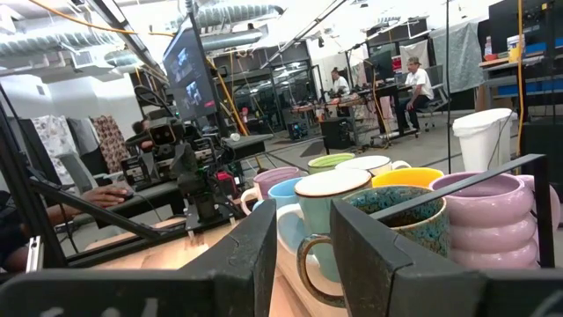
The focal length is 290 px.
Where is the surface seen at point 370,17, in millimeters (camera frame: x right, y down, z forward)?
(1638, -2566, 5101)

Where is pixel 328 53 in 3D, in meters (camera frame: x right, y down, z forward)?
(0.897, -1.952, 5.207)

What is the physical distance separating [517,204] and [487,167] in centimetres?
257.0

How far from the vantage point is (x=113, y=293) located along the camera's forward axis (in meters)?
0.036

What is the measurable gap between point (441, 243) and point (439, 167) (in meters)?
3.224

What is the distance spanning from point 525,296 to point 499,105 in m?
4.755

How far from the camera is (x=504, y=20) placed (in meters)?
3.644

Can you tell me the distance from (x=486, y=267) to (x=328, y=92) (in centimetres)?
507.8

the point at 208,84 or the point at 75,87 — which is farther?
the point at 75,87

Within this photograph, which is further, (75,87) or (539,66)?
(75,87)

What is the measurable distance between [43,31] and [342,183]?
16.505 ft

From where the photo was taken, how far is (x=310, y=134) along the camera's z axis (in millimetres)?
5160

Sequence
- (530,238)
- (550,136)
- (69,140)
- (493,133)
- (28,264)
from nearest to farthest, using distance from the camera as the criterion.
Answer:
1. (530,238)
2. (28,264)
3. (550,136)
4. (493,133)
5. (69,140)

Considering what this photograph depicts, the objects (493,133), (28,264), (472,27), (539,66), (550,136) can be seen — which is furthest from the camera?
(472,27)

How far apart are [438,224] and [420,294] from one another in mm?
207

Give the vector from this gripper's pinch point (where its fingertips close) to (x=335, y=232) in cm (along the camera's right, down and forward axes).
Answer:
(0.9, 0.6, -1.1)

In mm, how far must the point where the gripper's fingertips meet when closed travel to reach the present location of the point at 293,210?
240

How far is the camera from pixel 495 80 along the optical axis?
3651 millimetres

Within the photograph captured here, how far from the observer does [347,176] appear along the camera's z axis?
0.367m

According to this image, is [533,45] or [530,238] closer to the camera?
[530,238]

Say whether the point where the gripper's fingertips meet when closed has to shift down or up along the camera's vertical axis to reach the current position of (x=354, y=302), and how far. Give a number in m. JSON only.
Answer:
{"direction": "down", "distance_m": 0.023}

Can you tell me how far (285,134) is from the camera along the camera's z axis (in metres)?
5.241

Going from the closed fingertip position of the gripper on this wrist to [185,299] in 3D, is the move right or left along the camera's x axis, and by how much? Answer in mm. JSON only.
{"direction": "left", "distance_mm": 23}

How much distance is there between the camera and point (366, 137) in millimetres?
4588

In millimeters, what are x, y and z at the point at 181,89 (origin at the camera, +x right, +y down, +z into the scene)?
(-411, -300, 1206)

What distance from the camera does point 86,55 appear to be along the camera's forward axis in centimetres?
446.1

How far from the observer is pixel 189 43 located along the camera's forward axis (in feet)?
3.481
